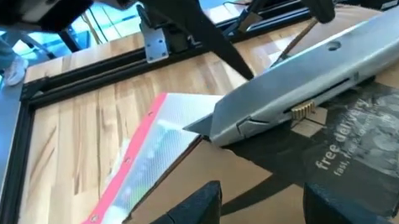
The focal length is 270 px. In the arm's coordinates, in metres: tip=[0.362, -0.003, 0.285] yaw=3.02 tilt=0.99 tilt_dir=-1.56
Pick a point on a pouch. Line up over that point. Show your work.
Pouch: pixel (149, 158)
Spot straight below the gripper: (267, 210)
Error right in the image ≈ -0.217 m
Error up in the image ≈ 0.211 m
Image right, in the arm's axes = (cos(yaw), sin(yaw)) = (cos(3.02), sin(3.02)) = (-0.993, 0.121)
Image up, in the arm's axes = (-sin(yaw), cos(yaw)) = (-0.121, -0.993)
Move = error right · image right + error up · image up = -0.217 · (-0.993, 0.121) + 0.211 · (-0.121, -0.993) = (0.190, -0.236) m
Target = tip + move = (0.362, -0.003) + (0.190, -0.236) = (0.552, -0.239) m
Length of the move = √(0.190² + (-0.236)²) = 0.303 m
Lined up to begin with (within 0.02 m)? 0.303 ≥ 0.02, so no
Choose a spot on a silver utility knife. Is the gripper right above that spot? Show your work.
Silver utility knife: pixel (328, 65)
Spot straight below the gripper: (267, 210)
Error right in the image ≈ 0.039 m
Error up in the image ≈ 0.069 m
Image right, in the arm's axes = (cos(yaw), sin(yaw)) = (cos(3.02), sin(3.02)) = (-0.993, 0.121)
Image up, in the arm's axes = (-sin(yaw), cos(yaw)) = (-0.121, -0.993)
Move = error right · image right + error up · image up = 0.039 · (-0.993, 0.121) + 0.069 · (-0.121, -0.993) = (-0.047, -0.064) m
Target = tip + move = (0.362, -0.003) + (-0.047, -0.064) = (0.315, -0.067) m
Length of the move = √((-0.047)² + (-0.064)²) = 0.079 m
Lined up (within 0.02 m)? 0.079 ≥ 0.02, so no
